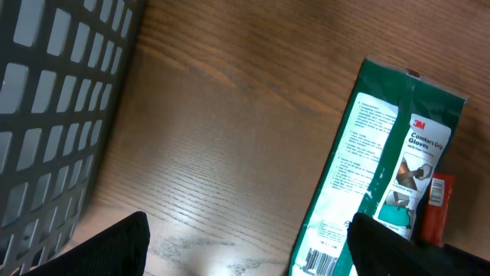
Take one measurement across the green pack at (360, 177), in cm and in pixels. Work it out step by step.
Actual span ~ 12.1 cm
Edge pixels: (325, 164), (420, 199)
Apparent span = sqrt((420 - 325)**2 + (199 - 164)**2) = 101 px
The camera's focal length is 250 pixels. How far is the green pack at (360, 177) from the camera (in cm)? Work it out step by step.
Distance from the camera = focal length * actual span / apparent span = 250 * 12.1 / 101 = 30.0 cm
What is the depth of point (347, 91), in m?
0.297
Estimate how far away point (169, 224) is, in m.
0.304
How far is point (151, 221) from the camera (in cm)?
30.3
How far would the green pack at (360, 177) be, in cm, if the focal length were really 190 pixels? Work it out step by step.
Distance from the camera = focal length * actual span / apparent span = 190 * 12.1 / 101 = 22.8 cm
